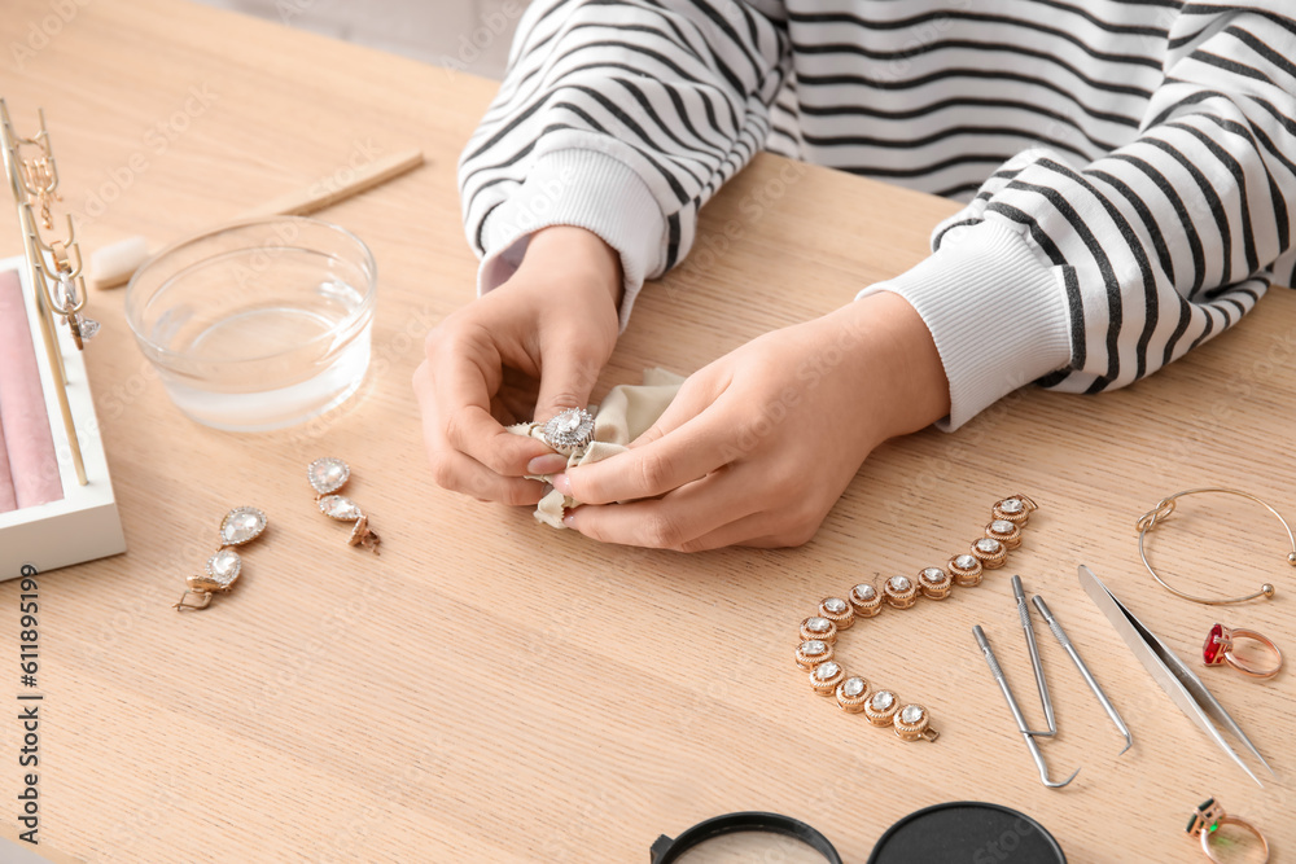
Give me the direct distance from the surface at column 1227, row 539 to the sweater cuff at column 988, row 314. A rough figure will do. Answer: 0.14 metres
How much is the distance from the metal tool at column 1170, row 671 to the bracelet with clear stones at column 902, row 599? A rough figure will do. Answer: 0.11 metres
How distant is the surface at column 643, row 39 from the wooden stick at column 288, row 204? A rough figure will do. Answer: 0.20 metres
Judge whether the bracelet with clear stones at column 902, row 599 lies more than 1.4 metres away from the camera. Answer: no
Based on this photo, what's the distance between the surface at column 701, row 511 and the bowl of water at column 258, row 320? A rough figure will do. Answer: 0.26 metres
